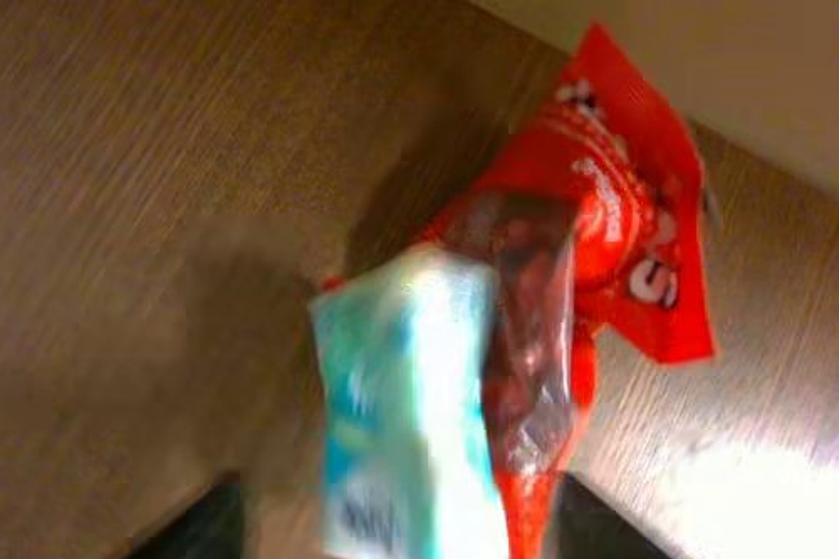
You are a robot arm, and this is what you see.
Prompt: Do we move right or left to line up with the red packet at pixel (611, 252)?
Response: right

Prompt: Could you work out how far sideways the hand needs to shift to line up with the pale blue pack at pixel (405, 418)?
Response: right: 0.2cm

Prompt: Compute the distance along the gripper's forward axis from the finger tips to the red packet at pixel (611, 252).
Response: 8.6cm

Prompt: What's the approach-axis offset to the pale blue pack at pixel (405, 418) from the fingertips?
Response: 4.0cm

